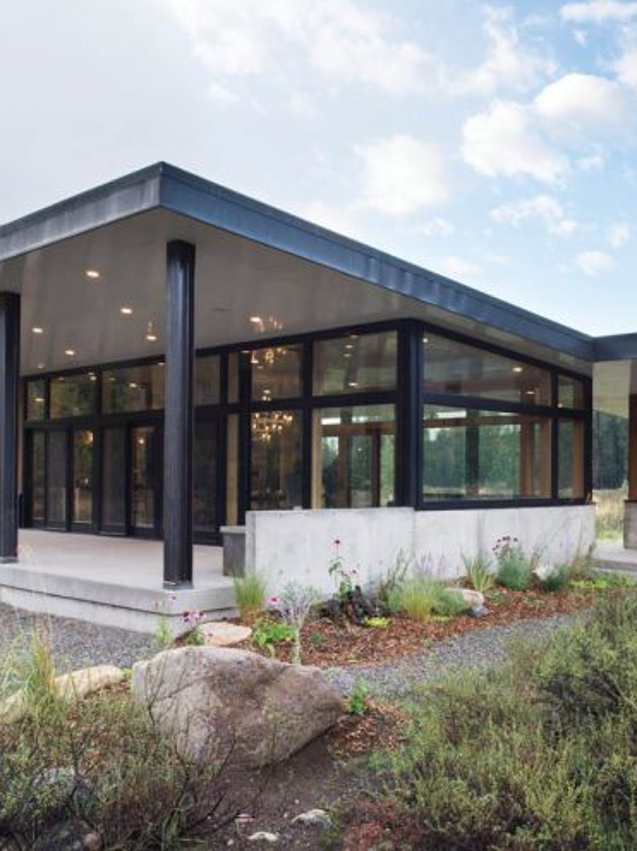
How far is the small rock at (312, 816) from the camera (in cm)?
295.9
